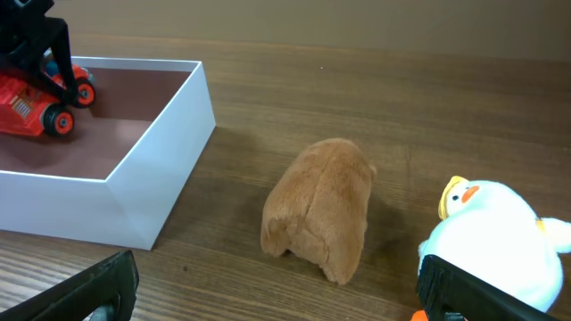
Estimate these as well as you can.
Q: Do you need to move left to be aligned with the brown plush? Answer yes or no.
A: No
Q: Exercise: find the lateral displacement from the fingertips to the white penguin-like toy. Answer in a sentence.
A: The TCP must translate sideways to align with the white penguin-like toy, by 13.0 cm right.
